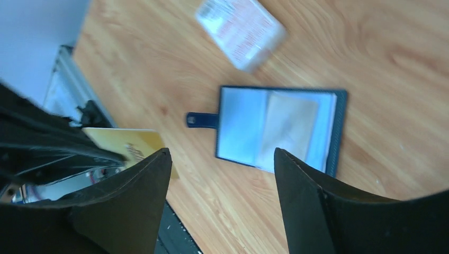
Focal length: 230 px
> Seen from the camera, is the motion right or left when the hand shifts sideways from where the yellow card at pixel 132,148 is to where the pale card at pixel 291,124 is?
right
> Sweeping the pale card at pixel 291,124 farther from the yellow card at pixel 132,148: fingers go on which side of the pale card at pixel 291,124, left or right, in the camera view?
left
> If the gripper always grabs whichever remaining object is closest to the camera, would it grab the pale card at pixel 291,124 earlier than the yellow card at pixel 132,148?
no
